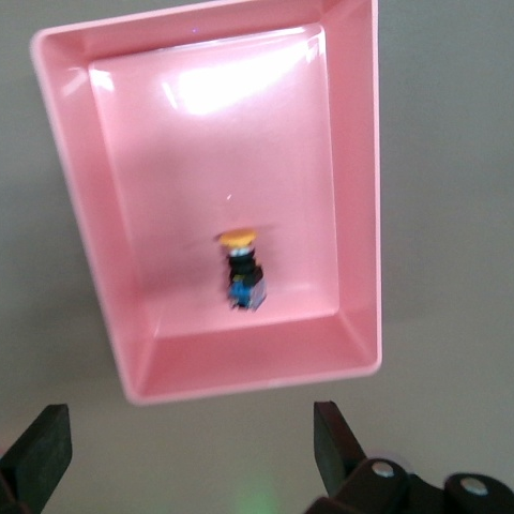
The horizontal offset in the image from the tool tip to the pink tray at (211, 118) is 0.2 in right.
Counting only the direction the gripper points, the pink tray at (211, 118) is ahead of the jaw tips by 10.1 in.
